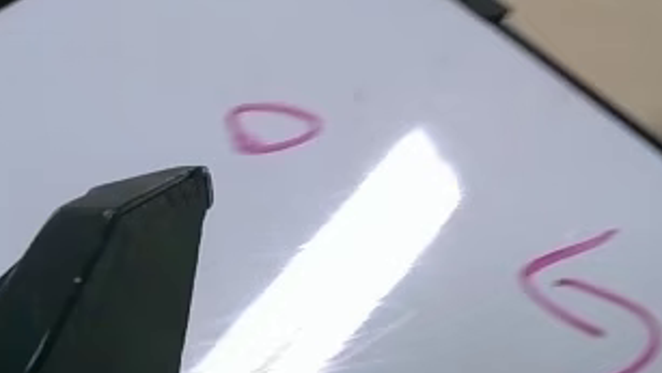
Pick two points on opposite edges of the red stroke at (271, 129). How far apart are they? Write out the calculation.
Actual size ~ 2.5 cm
Edges: (229, 129), (322, 129)
Size in the image = 322 - 229 = 93 px
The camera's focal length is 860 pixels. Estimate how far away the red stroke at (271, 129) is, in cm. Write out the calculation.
Distance = focal length * actual size / size in the image = 860 * 2.5 / 93 = 23.1 cm
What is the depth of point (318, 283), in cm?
20.9
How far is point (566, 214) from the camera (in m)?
0.250
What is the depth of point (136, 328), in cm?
7.9
